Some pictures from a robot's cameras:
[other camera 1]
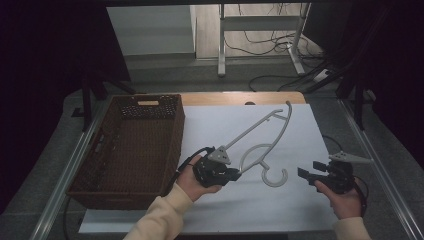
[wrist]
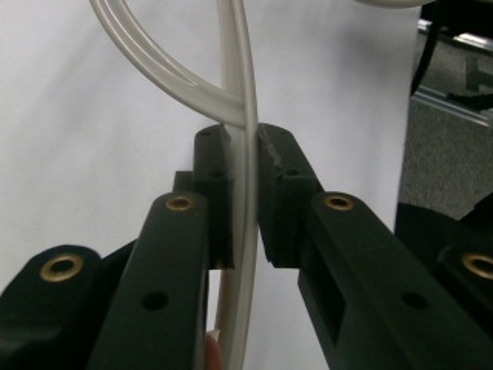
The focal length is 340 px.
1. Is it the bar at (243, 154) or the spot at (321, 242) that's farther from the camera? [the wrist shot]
The bar at (243, 154).
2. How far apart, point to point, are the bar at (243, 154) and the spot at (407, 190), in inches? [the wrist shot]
46.9 inches.
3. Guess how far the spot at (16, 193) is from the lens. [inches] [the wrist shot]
8.2 inches.
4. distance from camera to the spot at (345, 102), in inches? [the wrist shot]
11.6 inches.
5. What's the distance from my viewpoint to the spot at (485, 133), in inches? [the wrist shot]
53.7 inches.
